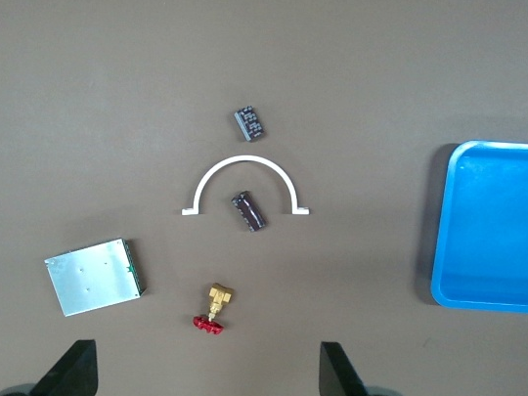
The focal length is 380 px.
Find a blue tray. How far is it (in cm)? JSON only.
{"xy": [488, 253], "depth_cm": 61.8}
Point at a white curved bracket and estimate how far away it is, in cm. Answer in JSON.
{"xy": [297, 210], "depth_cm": 59.0}
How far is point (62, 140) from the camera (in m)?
0.604
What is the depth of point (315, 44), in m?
0.577
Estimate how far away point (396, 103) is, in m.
0.587
